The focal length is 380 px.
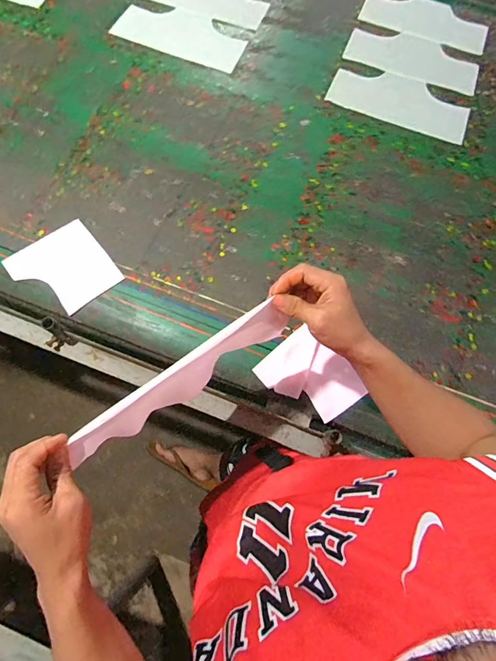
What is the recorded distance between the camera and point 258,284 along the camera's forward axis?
0.678 m

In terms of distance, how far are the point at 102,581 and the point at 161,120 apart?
1387 millimetres

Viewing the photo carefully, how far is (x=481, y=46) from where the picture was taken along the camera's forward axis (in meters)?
0.906

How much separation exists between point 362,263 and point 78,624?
0.649 metres

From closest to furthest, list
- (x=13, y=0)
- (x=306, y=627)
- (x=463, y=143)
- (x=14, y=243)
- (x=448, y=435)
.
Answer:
1. (x=306, y=627)
2. (x=448, y=435)
3. (x=14, y=243)
4. (x=463, y=143)
5. (x=13, y=0)

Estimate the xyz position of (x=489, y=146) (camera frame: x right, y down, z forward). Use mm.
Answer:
(525, -401, 817)

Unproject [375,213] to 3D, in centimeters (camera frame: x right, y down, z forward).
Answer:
(25.2, -23.1, 74.3)

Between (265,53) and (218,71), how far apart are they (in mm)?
126

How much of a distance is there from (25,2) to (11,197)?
0.563 metres

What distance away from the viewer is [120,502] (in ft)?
4.428

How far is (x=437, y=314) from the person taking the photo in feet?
2.204

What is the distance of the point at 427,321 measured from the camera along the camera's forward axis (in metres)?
0.670

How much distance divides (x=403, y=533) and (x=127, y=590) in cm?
132.1

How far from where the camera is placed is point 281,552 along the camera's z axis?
15.96 inches

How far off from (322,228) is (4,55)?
832 millimetres

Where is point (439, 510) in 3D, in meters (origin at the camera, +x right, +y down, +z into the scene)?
(0.138, 0.130, 0.271)

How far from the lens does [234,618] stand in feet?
1.091

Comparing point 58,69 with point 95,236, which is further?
point 58,69

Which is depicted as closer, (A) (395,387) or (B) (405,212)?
(A) (395,387)

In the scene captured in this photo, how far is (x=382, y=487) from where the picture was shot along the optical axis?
341mm

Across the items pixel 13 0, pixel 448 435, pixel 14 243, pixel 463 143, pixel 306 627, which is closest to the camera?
pixel 306 627

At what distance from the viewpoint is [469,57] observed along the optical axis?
902 millimetres

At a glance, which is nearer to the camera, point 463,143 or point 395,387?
point 395,387
